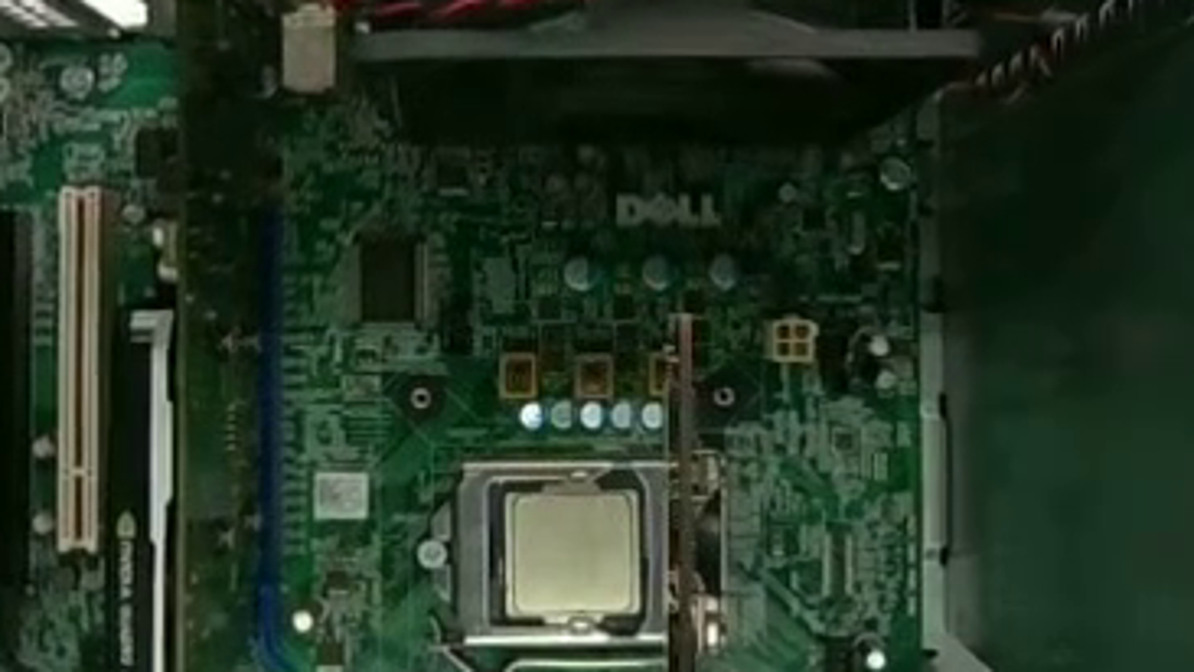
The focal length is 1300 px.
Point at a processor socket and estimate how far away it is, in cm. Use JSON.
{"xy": [556, 539], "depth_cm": 31.8}
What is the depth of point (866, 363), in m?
0.328
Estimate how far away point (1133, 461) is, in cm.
22.7
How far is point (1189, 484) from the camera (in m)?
0.207
